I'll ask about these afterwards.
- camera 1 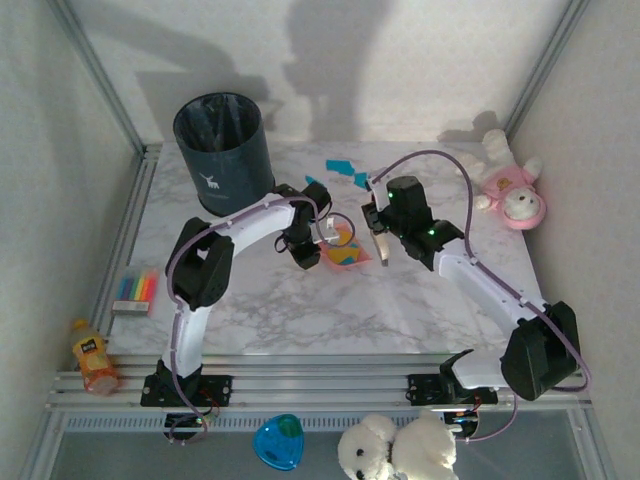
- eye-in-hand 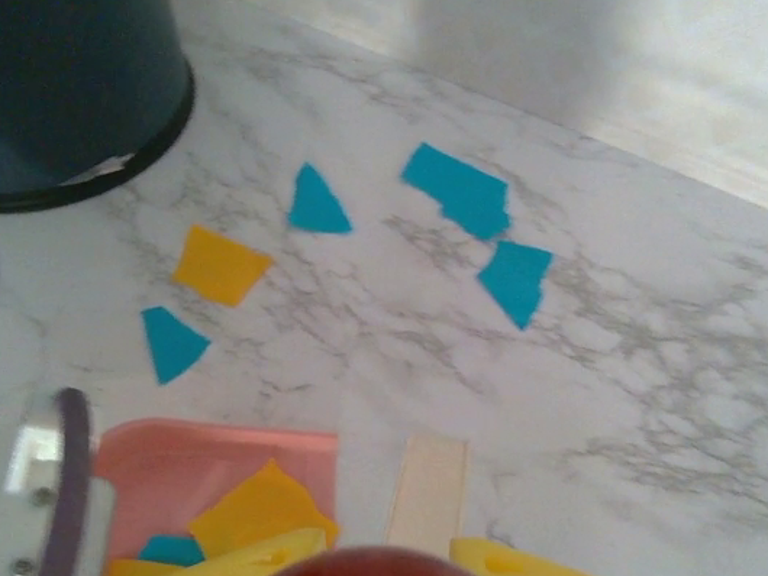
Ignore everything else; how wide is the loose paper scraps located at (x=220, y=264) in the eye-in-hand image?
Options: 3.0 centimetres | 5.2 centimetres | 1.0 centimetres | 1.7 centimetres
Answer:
5.2 centimetres
